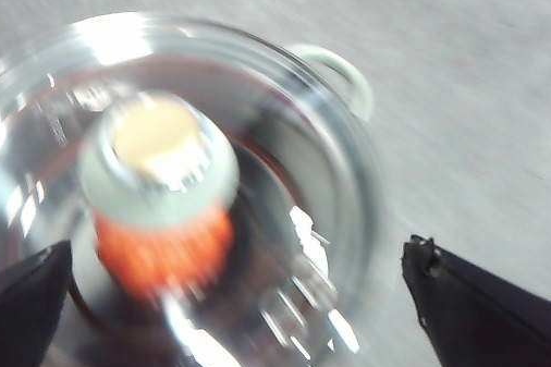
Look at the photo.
Query: Is the sage knob @ 158,159 on the gripper's line, within 0.71 in?
[A] Yes
[B] No
Result: [B]
Query: How far should the end effector advance along its axis to be level with the sage knob @ 158,159?
[A] 3.3 in
[B] 2.3 in
[C] 4.8 in
[D] 1.6 in
Result: [A]
